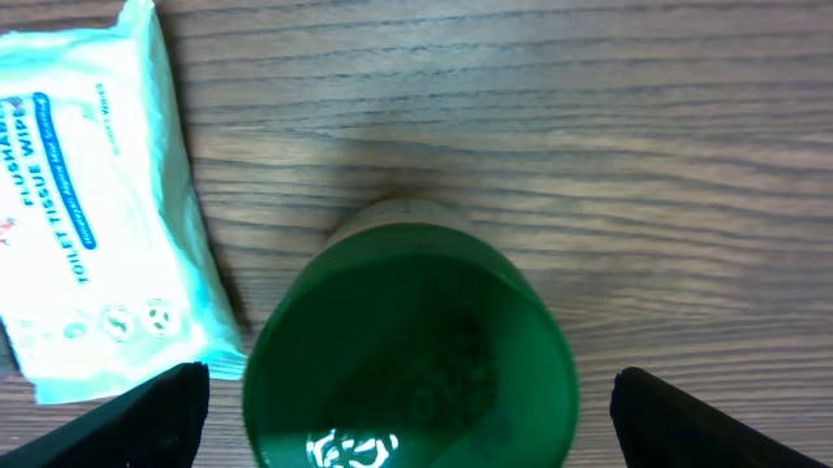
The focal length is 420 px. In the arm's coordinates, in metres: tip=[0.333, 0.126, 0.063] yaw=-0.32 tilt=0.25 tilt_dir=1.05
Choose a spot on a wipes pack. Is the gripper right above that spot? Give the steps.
Wipes pack: pixel (117, 311)
Spot straight below the gripper: (411, 387)
Error right in the image ≈ -0.098 m
Error up in the image ≈ -0.001 m
Image right, in the arm's axes = (cos(yaw), sin(yaw)) = (cos(-0.32), sin(-0.32)) = (0.949, -0.315)
Image up, in the arm's axes = (-sin(yaw), cos(yaw)) = (0.315, 0.949)
Move = error right × image right + error up × image up = -0.098 × (0.949, -0.315) + (-0.001) × (0.315, 0.949) = (-0.093, 0.030) m
New position = tip + move = (0.333, 0.126) + (-0.093, 0.030) = (0.240, 0.156) m
Distance to move = √((-0.093)² + 0.030²) = 0.098 m
Lined up (within 0.02 m)? 0.098 ≥ 0.02, so no
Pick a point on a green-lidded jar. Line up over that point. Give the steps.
Green-lidded jar: pixel (397, 320)
Spot straight below the gripper: (411, 387)
Error right in the image ≈ -0.003 m
Error up in the image ≈ 0.022 m
Image right, in the arm's axes = (cos(yaw), sin(yaw)) = (cos(-0.32), sin(-0.32)) = (0.949, -0.315)
Image up, in the arm's axes = (-sin(yaw), cos(yaw)) = (0.315, 0.949)
Move = error right × image right + error up × image up = -0.003 × (0.949, -0.315) + 0.022 × (0.315, 0.949) = (0.004, 0.022) m
New position = tip + move = (0.333, 0.126) + (0.004, 0.022) = (0.337, 0.148) m
Distance to move = √(0.004² + 0.022²) = 0.022 m
Lined up before the move (within 0.02 m)? 0.022 ≥ 0.02, so no
